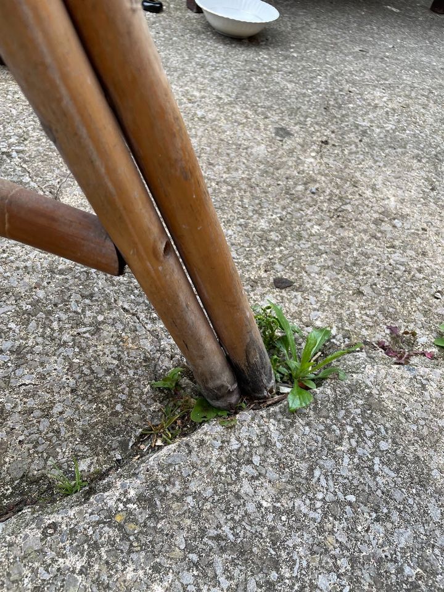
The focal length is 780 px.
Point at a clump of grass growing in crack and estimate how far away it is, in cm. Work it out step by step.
Location: (295, 357)
Edges: (262, 307), (320, 385)
Size in the image = sqrt((320 - 262)**2 + (385 - 307)**2) = 97 px
Physical size ~ 8.9 cm
Distance = focal length * physical size / size in the image = 780 * 8.9 / 97 = 71.6 cm
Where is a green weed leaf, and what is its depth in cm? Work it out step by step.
Location: (285, 330)
Edges: (269, 300), (296, 359)
Size in the image = sqrt((296 - 269)**2 + (359 - 300)**2) = 65 px
Physical size ~ 6.1 cm
Distance = focal length * physical size / size in the image = 780 * 6.1 / 65 = 73.2 cm
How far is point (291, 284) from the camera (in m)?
0.81
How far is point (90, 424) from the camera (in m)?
0.66
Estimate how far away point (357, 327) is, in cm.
76.4
